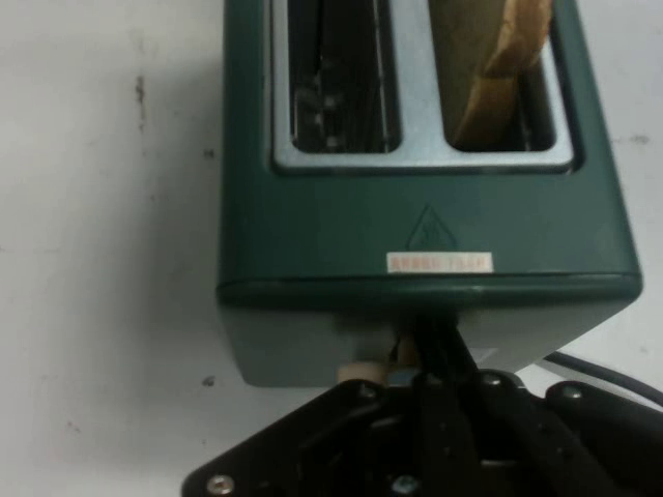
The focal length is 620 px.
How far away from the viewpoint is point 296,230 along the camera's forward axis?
0.186 metres

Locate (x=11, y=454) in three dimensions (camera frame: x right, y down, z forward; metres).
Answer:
(-0.155, 0.100, 0.306)

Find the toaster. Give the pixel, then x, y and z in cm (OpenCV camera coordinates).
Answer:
(424, 218), at (2.8, -0.9, 19.0)

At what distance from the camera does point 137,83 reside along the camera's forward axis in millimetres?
384

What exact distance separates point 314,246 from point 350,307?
0.021 metres

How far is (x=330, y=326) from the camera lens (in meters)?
0.201

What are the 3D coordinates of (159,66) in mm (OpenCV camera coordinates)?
(-107, -112, 389)

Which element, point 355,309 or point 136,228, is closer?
point 355,309

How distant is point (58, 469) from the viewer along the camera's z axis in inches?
12.02

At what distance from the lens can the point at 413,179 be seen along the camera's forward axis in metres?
0.194

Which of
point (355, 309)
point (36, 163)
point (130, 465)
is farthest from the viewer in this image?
point (36, 163)

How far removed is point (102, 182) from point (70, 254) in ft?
0.148

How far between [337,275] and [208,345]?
0.169m

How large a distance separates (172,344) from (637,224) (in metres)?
0.275

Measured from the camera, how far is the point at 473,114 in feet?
0.688

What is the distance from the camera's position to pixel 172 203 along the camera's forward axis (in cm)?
35.8

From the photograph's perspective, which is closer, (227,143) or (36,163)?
(227,143)

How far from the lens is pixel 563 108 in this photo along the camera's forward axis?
8.10 inches
